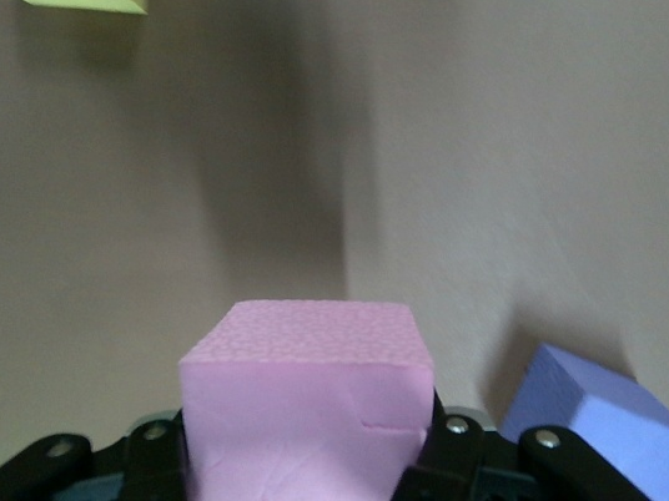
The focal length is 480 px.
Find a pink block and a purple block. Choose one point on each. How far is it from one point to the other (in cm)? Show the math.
Pink block: at (307, 395), depth ≈ 10.7 cm
Purple block: at (568, 391), depth ≈ 21.7 cm
Offset in the image plane ≈ 11.6 cm
Depth offset = 21.7 - 10.7 = 11.0 cm
Total distance = √(offset in the image plane² + depth offset²) = √(11.6² + 11.0²) = 16.0 cm
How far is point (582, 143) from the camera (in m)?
0.25
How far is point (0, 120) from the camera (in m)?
0.26
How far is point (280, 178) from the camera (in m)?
0.26
